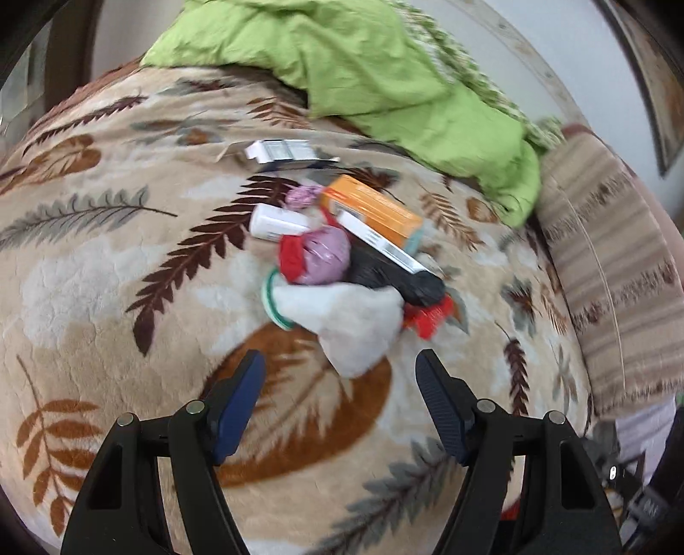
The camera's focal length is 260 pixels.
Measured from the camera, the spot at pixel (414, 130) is 493 mm away.
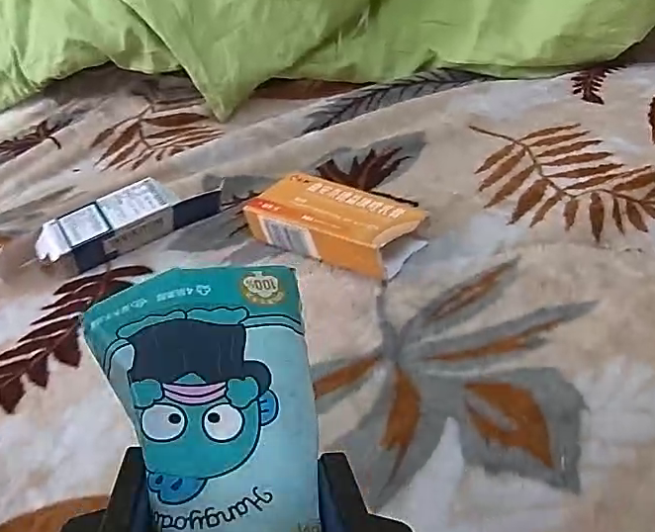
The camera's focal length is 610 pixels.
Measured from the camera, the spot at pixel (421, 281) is 309 mm away.
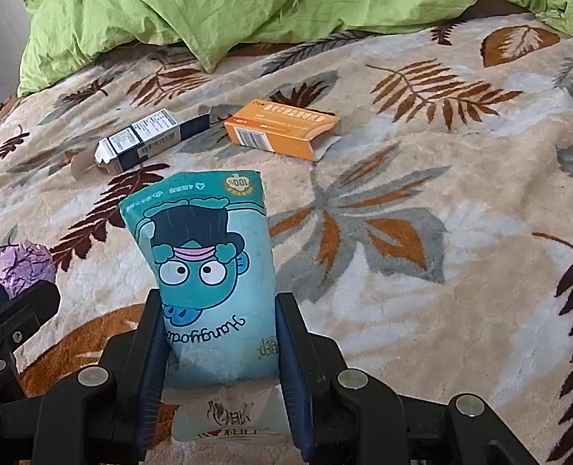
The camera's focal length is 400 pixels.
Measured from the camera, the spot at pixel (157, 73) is 527 mm away.
